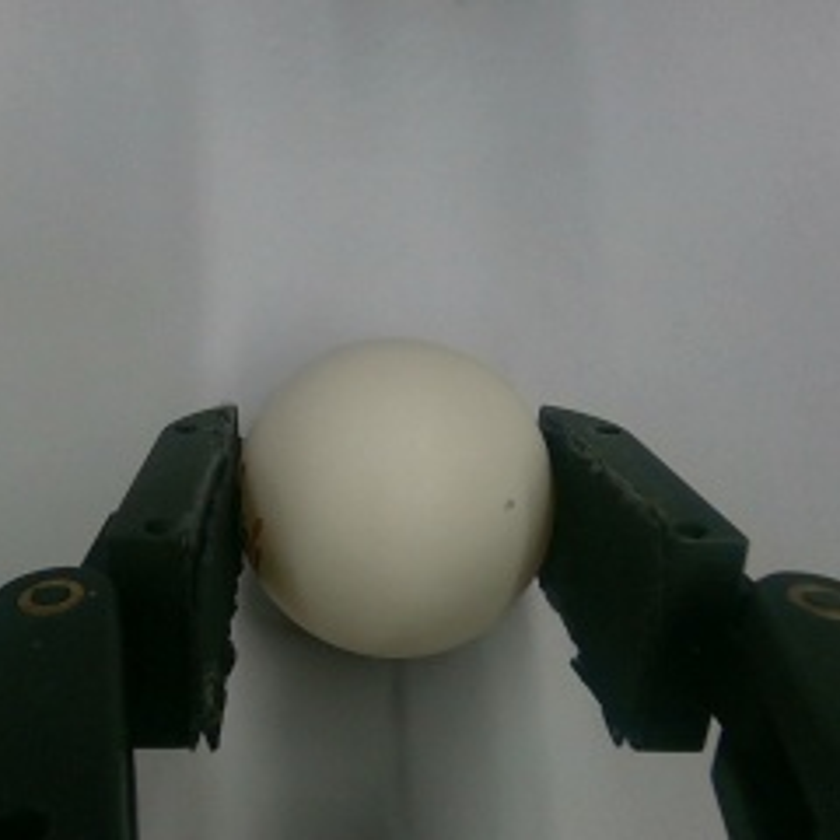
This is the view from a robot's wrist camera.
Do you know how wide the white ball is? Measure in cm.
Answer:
I'd estimate 3.4 centimetres.
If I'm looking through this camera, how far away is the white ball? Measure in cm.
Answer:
Maybe 7.7 centimetres.
